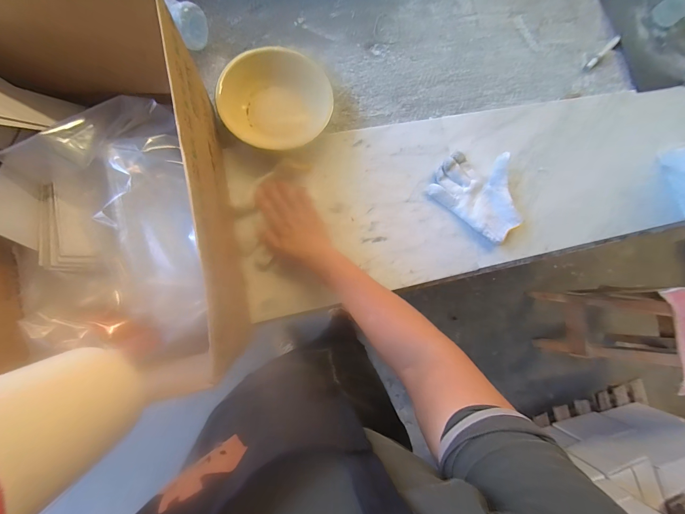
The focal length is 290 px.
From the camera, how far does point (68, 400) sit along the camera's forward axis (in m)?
0.191

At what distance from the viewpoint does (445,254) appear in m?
0.566

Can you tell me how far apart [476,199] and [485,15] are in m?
0.402

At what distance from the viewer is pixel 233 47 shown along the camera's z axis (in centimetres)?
53.9

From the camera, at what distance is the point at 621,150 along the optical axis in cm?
59.5

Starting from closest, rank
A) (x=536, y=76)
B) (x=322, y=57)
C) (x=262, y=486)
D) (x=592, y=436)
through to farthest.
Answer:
1. (x=262, y=486)
2. (x=322, y=57)
3. (x=536, y=76)
4. (x=592, y=436)

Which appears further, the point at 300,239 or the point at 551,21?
the point at 551,21

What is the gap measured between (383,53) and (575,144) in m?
0.425

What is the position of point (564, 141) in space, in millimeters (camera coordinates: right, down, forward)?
(447, -233, 594)

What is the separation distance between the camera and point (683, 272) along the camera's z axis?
1765 mm

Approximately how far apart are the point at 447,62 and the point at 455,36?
63mm

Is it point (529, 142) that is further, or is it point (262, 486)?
point (529, 142)

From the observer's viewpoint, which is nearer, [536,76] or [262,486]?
[262,486]

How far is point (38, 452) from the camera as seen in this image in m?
0.165

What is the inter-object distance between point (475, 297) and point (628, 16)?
1.287m

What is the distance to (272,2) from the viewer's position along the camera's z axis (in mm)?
557

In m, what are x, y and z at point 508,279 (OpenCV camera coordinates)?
(0.896, 0.121, 1.590)

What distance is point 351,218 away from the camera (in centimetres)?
53.1

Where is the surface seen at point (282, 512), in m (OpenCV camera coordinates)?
(-0.038, 0.164, 0.189)

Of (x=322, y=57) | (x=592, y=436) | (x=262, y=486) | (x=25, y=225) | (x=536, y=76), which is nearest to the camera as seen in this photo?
(x=262, y=486)

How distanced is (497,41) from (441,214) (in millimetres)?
393

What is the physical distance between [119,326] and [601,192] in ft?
2.933

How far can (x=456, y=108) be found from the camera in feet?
1.928
